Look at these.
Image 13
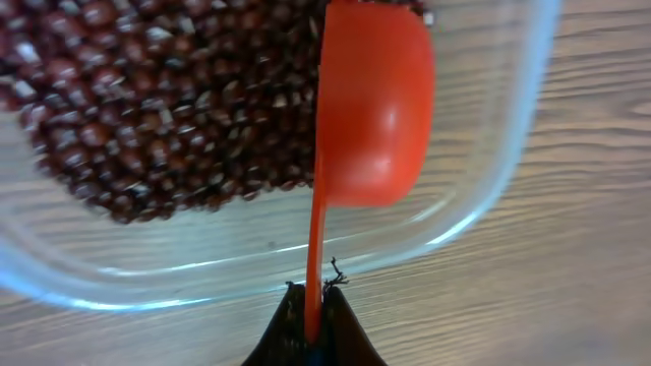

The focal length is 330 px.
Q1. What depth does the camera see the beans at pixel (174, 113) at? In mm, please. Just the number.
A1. 112

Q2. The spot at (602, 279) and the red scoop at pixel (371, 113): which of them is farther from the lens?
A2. spot at (602, 279)

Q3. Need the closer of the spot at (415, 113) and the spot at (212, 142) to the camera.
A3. spot at (415, 113)

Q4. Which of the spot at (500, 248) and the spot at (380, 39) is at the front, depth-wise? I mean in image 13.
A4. spot at (380, 39)

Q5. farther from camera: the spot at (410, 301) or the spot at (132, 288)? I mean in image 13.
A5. spot at (410, 301)

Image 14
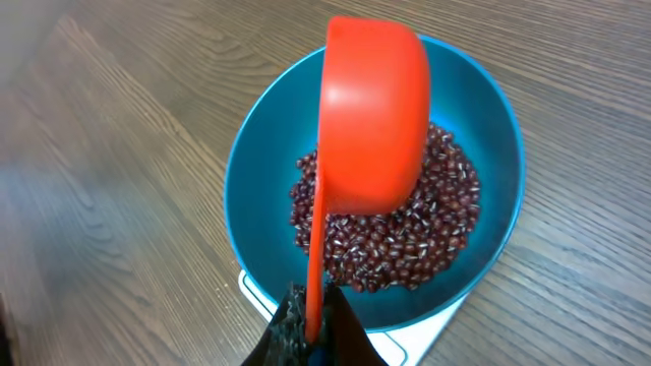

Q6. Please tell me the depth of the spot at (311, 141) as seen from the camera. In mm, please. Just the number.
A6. 252

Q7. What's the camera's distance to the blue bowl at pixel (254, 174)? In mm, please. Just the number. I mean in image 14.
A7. 225

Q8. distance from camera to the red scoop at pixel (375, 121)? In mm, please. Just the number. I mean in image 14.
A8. 91

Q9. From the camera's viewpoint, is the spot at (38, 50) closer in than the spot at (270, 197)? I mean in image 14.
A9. No

